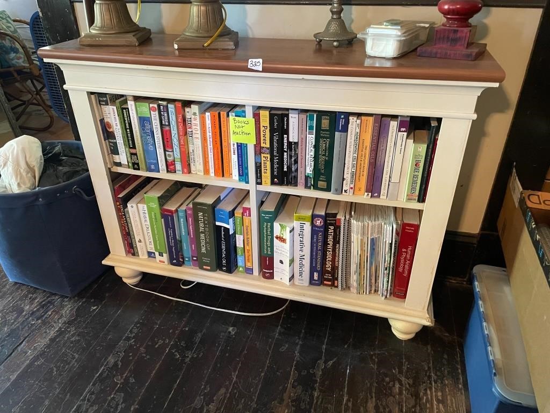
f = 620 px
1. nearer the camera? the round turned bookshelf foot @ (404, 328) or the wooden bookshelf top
The wooden bookshelf top
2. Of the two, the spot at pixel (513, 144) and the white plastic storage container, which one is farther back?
The spot at pixel (513, 144)
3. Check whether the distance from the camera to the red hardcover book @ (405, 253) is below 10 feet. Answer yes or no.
Yes
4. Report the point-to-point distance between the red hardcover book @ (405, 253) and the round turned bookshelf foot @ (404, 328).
0.9 feet
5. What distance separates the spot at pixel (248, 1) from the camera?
6.5 feet
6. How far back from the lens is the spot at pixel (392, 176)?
6.0 feet
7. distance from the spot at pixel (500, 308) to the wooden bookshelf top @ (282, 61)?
3.2 feet
